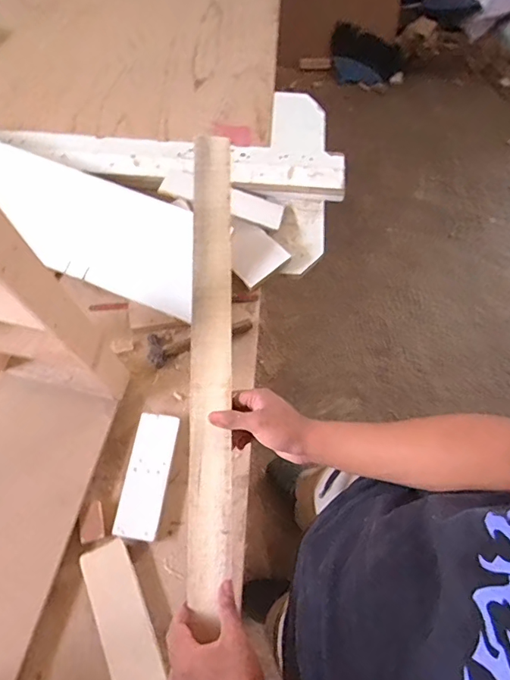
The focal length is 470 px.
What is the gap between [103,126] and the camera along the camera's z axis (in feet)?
3.384

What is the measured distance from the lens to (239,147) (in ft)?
3.297

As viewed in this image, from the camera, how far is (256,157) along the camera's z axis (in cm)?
98.8

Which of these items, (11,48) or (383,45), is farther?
(383,45)

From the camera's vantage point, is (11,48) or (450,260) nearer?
(11,48)

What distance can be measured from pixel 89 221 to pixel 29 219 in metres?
0.108

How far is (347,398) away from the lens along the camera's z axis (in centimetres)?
154.6

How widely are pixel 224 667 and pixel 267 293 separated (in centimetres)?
130.3

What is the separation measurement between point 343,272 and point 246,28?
0.856 m

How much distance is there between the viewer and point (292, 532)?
1384 mm

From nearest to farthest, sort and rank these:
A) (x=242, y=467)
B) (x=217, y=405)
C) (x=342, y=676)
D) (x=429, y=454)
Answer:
1. (x=342, y=676)
2. (x=429, y=454)
3. (x=217, y=405)
4. (x=242, y=467)

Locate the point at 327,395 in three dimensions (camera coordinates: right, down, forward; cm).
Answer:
(24.1, 18.4, 156.0)

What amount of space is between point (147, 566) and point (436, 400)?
115.0cm

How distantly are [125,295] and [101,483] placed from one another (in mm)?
322

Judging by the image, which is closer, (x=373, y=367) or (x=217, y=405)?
(x=217, y=405)

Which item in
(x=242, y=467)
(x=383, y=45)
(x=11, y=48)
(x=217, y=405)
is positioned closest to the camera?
(x=217, y=405)

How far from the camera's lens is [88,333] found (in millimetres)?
607

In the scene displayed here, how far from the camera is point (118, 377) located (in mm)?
724

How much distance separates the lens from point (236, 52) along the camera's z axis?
1.149 metres

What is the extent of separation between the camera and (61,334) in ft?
1.820

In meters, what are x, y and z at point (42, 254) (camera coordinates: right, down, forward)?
(-0.387, -0.155, 0.856)

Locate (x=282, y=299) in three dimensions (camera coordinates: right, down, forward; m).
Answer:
(0.097, -0.144, 1.673)

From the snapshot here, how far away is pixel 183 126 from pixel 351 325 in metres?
0.889
